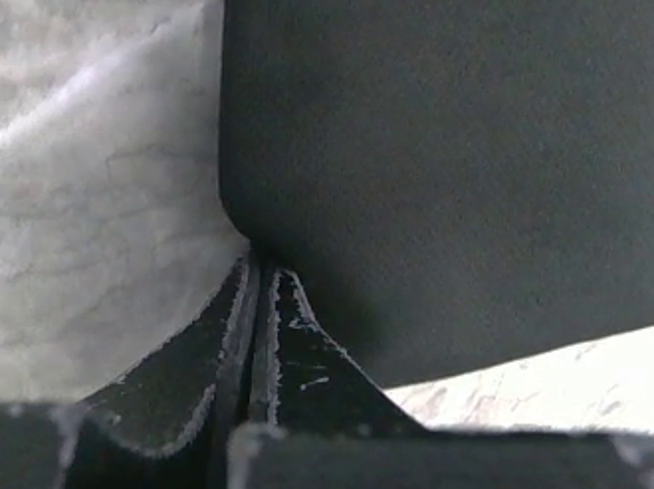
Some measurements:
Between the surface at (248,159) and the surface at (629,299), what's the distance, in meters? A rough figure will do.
Approx. 0.12 m.
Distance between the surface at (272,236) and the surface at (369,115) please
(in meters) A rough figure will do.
Approx. 0.03 m.
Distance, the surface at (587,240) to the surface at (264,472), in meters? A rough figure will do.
Approx. 0.17 m.
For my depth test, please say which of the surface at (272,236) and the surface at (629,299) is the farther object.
The surface at (629,299).
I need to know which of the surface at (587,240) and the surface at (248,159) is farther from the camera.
The surface at (587,240).
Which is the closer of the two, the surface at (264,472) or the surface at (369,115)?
The surface at (264,472).
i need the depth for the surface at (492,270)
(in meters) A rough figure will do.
Approx. 0.18 m.
